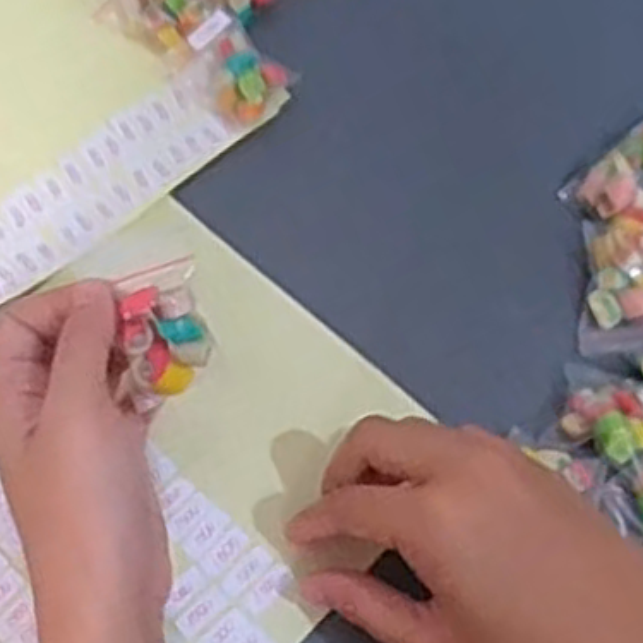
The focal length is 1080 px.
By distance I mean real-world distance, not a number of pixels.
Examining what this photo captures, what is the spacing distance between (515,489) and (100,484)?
0.121m

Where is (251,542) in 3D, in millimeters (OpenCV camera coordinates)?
(-25, 78, 375)

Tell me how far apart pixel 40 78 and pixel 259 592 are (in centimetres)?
23.8

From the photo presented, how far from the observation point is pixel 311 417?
397 mm

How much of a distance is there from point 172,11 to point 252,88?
2.13 inches

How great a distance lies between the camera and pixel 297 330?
40.9cm

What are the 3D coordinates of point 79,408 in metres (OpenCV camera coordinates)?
(-0.069, 0.025, 0.300)

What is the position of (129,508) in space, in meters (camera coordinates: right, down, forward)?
(-0.055, 0.054, 0.303)

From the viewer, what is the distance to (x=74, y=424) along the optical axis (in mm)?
298

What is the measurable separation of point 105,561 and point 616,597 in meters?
0.144

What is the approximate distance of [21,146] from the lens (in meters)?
0.440

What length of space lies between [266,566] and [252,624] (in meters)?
0.020

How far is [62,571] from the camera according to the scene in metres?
0.300

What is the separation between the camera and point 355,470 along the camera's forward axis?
0.352 m

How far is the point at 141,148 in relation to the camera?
444mm

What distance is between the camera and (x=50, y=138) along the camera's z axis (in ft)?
1.453

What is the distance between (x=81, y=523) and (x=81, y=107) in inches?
8.48

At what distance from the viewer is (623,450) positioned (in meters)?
0.387
